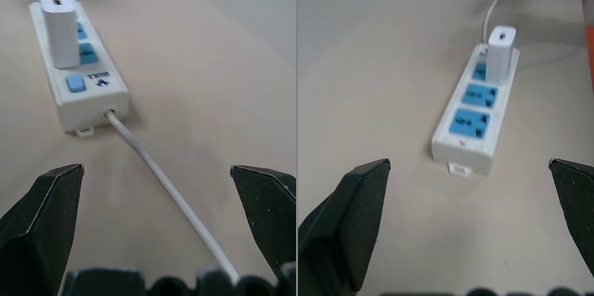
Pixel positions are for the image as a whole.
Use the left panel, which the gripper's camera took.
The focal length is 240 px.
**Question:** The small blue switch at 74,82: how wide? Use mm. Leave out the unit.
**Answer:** 13

